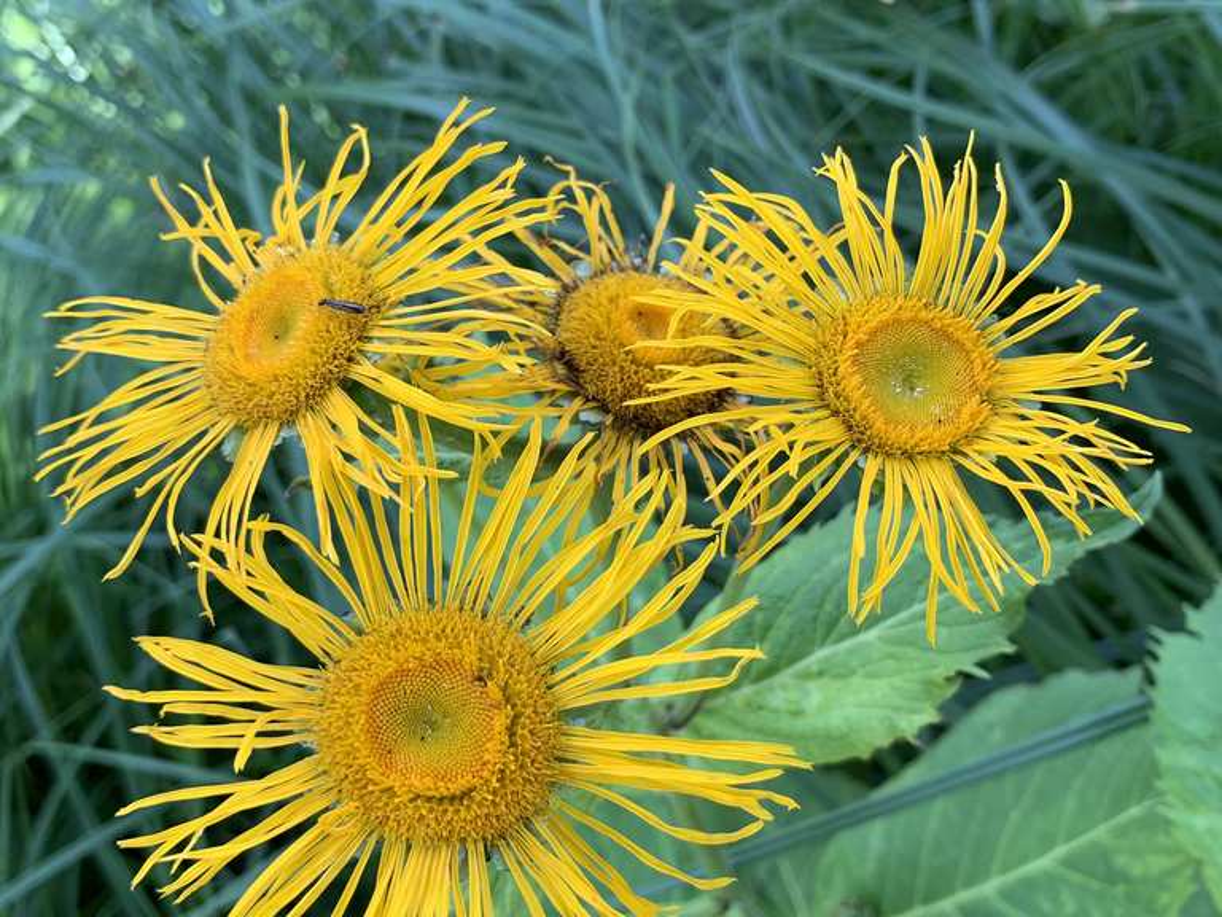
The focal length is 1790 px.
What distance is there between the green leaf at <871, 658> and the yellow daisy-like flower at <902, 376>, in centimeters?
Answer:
4.9 centimeters.
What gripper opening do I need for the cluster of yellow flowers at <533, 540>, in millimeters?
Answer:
119 millimeters.
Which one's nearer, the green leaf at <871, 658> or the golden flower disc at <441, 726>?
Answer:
The golden flower disc.
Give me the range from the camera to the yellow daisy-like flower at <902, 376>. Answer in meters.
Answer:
0.198 meters.
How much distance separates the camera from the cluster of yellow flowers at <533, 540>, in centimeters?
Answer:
20.1 centimeters.
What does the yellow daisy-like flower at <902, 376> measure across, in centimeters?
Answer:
5.8 centimeters.
